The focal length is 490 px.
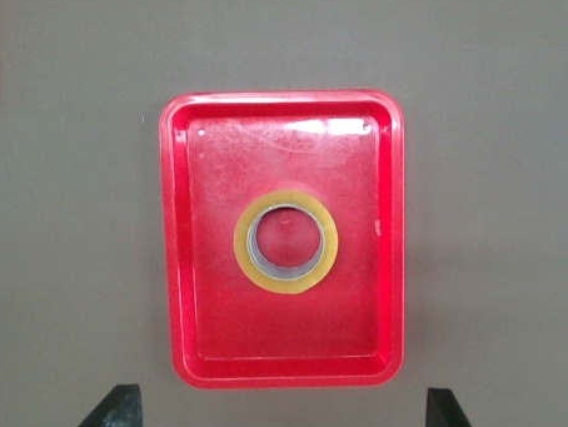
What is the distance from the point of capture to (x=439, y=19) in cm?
53.4

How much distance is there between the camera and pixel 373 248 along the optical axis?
1.849 feet

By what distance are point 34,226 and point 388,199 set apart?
414 millimetres

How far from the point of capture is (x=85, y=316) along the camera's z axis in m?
0.595

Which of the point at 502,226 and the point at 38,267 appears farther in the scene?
the point at 38,267

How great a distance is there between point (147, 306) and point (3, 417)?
0.232 meters

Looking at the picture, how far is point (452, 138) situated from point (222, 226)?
0.936ft

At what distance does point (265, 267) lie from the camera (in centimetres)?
54.1

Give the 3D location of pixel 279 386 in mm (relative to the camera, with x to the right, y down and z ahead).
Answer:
(-4, 200, 556)

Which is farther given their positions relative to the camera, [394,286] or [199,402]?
[199,402]

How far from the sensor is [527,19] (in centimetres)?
52.8

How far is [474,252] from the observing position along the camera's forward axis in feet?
1.825

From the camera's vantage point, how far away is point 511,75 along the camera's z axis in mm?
535

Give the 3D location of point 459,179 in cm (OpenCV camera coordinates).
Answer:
(20.5, -3.9, 55.0)

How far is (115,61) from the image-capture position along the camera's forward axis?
0.564 m

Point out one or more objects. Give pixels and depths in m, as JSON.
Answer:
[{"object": "tape", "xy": [287, 284], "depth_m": 0.524}]

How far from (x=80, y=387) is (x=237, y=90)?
15.94 inches
